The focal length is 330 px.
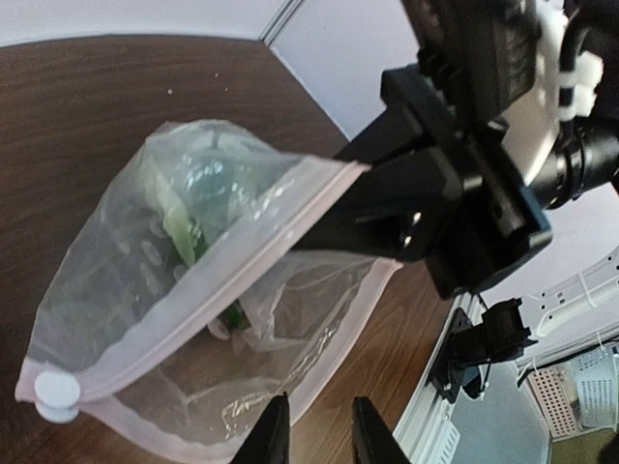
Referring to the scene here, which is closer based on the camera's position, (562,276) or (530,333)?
(530,333)

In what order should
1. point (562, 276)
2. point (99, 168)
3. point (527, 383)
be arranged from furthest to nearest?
point (527, 383)
point (562, 276)
point (99, 168)

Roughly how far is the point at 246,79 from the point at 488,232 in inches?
21.11

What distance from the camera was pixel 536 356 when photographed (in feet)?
2.02

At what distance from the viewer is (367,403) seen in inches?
3.33

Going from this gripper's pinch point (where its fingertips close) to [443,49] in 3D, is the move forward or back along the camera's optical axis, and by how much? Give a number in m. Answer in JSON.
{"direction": "back", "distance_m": 0.021}

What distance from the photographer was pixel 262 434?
0.07m

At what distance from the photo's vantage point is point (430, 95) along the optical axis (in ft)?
0.40

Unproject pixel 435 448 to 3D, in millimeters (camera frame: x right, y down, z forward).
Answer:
(164, 288, 372)

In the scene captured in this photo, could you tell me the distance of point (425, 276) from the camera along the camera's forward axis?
563mm

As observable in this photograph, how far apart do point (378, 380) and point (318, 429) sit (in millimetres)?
114

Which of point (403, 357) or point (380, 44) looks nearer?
point (403, 357)

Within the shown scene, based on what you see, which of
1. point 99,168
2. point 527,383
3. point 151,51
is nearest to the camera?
point 99,168

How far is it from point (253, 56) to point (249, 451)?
68.7 cm

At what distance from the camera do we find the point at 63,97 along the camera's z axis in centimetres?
27.9

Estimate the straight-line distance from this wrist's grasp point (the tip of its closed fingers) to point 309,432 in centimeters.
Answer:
23.9

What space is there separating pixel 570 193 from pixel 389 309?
352mm

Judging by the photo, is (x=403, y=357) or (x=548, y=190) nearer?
(x=548, y=190)

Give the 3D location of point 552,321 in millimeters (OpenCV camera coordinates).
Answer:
(320, 109, 356)

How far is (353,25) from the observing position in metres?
0.59

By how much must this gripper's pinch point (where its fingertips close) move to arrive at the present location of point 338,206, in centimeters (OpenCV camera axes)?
(0.7, -6.6, 2.5)

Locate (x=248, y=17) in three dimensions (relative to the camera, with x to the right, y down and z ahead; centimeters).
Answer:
(-15.2, -48.9, 58.6)

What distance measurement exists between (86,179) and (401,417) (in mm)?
457

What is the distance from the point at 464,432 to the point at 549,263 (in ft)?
1.26

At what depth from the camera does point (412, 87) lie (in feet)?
0.41

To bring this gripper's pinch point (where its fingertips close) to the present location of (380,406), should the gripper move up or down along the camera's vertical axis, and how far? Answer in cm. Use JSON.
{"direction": "down", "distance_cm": 14.8}

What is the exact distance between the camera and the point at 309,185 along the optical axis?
9.9 centimetres
